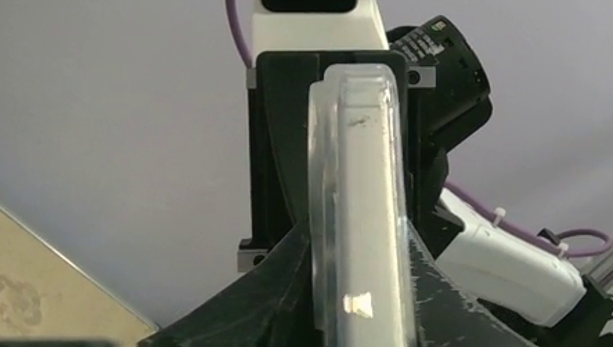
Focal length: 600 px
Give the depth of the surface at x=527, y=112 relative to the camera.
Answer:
731 millimetres.
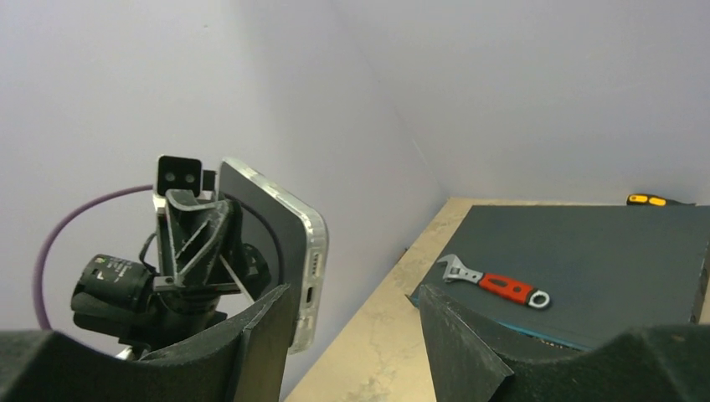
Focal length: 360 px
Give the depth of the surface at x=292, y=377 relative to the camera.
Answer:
846 millimetres.
